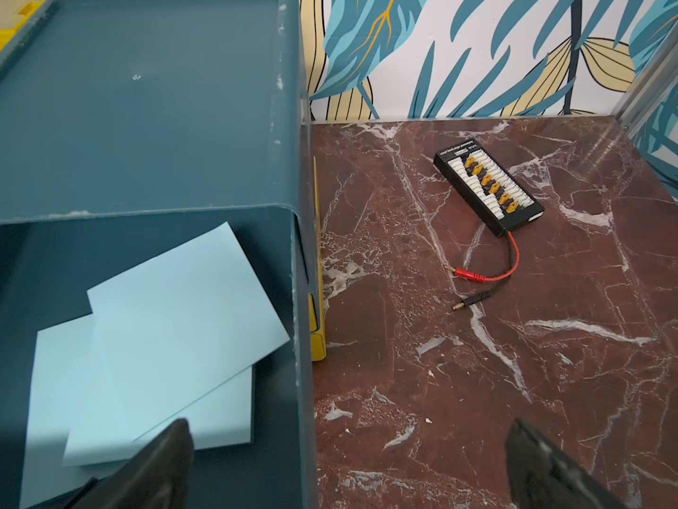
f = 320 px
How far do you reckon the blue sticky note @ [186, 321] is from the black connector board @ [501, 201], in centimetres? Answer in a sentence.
distance from the blue sticky note @ [186, 321] to the black connector board @ [501, 201] is roughly 38.2 centimetres
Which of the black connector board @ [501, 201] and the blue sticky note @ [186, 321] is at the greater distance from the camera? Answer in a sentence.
Between the blue sticky note @ [186, 321] and the black connector board @ [501, 201], the one that lies farther from the camera is the black connector board.
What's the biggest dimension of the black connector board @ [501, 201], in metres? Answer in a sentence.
At its longest, the black connector board @ [501, 201] measures roughly 0.143 metres.
